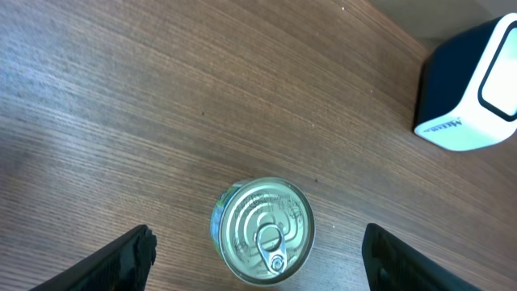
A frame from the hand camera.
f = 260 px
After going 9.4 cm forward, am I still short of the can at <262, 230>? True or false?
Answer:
false
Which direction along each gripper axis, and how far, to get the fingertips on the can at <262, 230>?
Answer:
0.3 cm to the right, 6.4 cm down, 7.0 cm forward
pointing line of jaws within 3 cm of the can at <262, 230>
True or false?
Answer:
false
